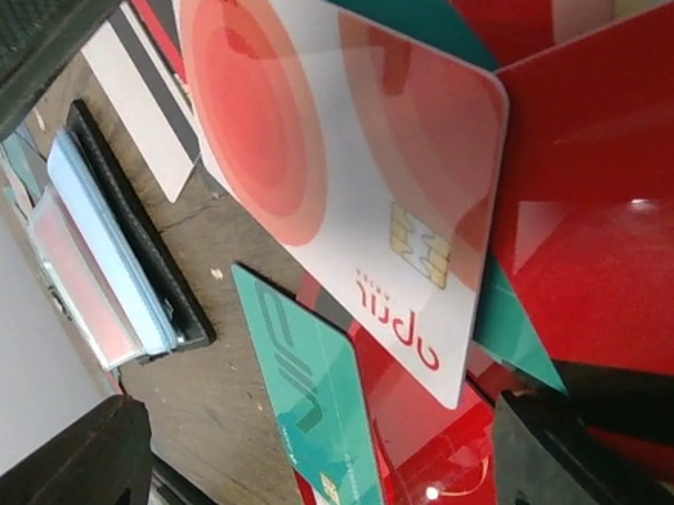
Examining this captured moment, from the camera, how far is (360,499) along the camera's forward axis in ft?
0.574

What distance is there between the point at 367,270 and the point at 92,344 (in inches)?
10.75

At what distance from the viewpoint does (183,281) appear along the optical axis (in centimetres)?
22.0

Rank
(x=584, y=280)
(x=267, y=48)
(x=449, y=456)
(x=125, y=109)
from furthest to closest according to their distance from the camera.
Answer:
(x=125, y=109) → (x=449, y=456) → (x=267, y=48) → (x=584, y=280)

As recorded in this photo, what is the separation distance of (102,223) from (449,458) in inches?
6.45

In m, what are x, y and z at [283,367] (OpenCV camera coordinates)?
(-0.016, 0.033, 0.176)

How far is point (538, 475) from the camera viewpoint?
84mm

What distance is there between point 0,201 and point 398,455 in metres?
0.646

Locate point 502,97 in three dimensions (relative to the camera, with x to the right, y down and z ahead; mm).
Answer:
(18, -17, 64)

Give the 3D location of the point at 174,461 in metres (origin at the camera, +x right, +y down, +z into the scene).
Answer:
(-0.132, 0.168, 0.488)

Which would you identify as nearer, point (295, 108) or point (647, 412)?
point (647, 412)

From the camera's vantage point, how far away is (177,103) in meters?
0.146

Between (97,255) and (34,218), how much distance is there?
0.256 ft

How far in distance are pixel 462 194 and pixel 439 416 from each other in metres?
0.059

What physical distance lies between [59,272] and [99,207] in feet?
0.386

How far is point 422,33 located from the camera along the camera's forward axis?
0.072 meters

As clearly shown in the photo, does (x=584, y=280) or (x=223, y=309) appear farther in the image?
(x=223, y=309)

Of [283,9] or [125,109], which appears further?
[125,109]

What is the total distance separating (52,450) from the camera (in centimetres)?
7.2

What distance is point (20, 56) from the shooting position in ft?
0.305

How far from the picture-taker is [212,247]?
181 millimetres

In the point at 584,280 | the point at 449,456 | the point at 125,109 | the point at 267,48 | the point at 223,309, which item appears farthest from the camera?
the point at 223,309

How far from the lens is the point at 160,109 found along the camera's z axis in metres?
0.157
